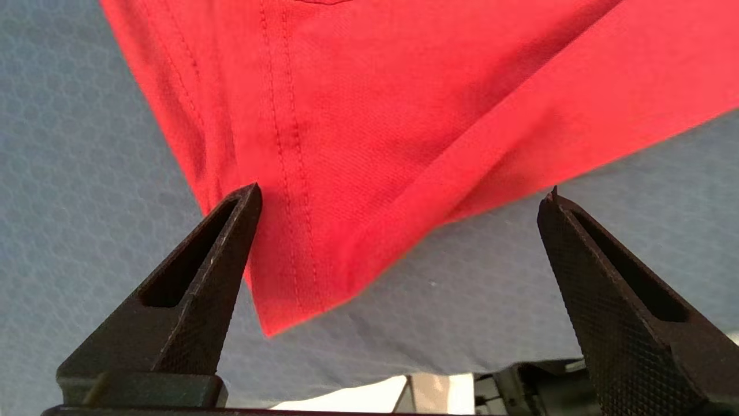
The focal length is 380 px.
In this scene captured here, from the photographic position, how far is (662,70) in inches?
5.41

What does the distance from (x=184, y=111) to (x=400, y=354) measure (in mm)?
141

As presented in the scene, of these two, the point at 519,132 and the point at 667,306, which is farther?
the point at 519,132

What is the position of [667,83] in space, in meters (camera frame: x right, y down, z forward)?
(0.111, -0.049, 0.139)

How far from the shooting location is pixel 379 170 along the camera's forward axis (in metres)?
0.14

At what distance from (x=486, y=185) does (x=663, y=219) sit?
0.08 m

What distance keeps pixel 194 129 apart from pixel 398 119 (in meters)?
0.08

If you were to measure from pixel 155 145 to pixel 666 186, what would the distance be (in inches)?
8.37

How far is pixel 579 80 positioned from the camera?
0.436 ft

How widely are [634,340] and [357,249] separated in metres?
0.09

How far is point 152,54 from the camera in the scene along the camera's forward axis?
0.14m

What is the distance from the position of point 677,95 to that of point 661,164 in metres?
0.03

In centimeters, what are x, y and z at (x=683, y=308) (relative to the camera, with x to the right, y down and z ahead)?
(6.6, 2.0, 7.8)

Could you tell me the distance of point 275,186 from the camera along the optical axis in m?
0.15

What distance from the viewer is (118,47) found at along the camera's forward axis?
0.477 ft

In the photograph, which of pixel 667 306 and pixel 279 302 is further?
pixel 279 302

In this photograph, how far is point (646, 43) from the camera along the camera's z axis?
13.3cm

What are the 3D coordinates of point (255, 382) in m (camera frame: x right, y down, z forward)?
(-0.055, 0.081, 0.178)

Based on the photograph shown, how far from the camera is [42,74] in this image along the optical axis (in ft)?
0.49

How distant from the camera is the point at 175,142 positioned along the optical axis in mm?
149
